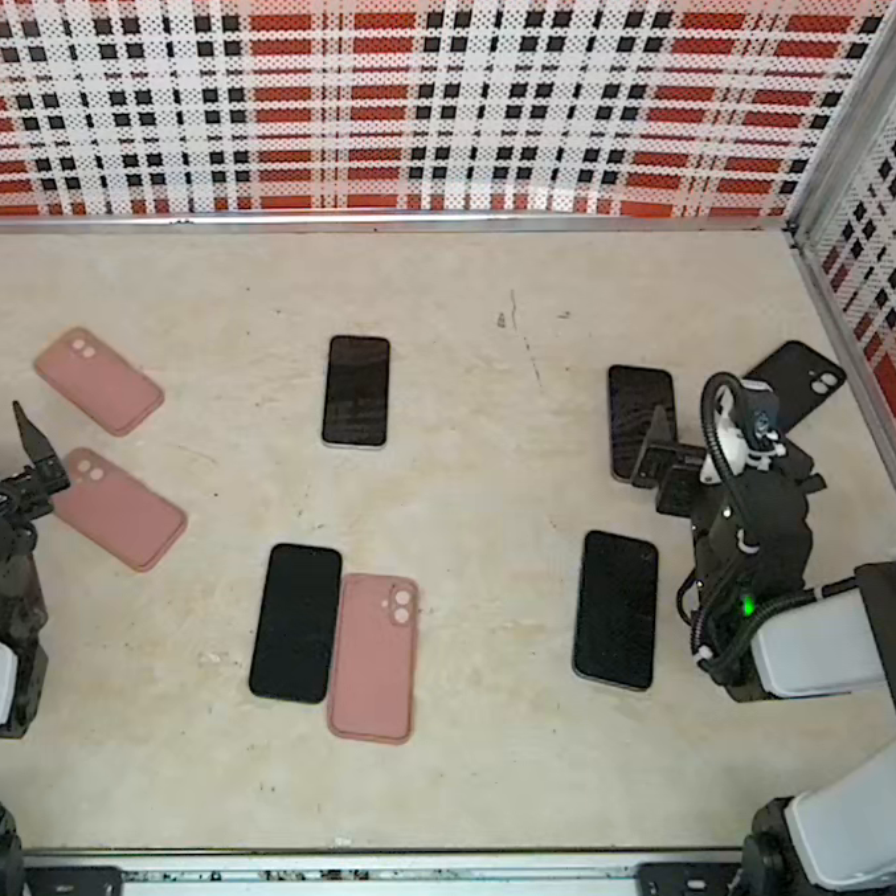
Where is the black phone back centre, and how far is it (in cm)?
(356, 377), 107.7 cm
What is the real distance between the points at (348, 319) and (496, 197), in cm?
28.9
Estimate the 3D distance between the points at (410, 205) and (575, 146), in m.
0.218
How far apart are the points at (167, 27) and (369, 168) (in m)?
0.325
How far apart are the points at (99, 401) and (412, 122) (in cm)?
50.1
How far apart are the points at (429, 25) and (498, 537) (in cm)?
55.6
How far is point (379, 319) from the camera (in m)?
1.134
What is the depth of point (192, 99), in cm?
115.4
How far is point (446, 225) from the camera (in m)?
1.311
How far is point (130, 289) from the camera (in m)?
1.179
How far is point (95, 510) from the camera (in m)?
0.992
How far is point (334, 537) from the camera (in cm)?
96.8
